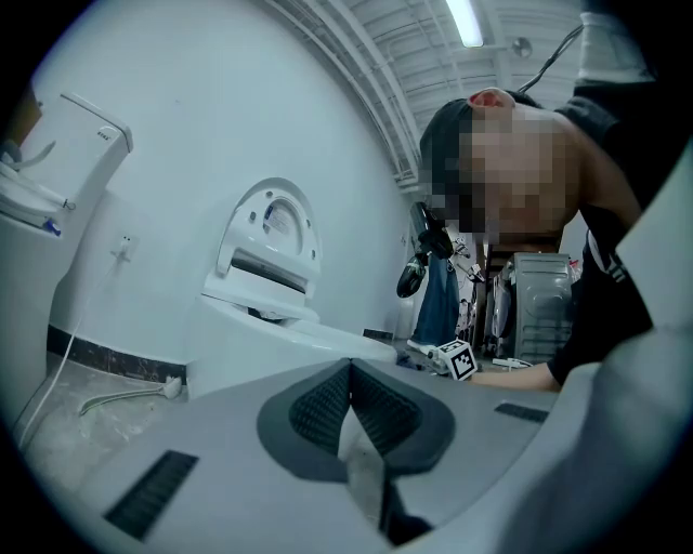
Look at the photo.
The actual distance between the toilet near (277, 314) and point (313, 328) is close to 5.0 inches.
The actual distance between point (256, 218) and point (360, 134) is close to 64.0 inches.
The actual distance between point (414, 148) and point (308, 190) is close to 68.4 inches.
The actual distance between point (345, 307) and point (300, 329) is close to 29.7 inches.
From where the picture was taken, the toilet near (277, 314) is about 19.0 inches away.
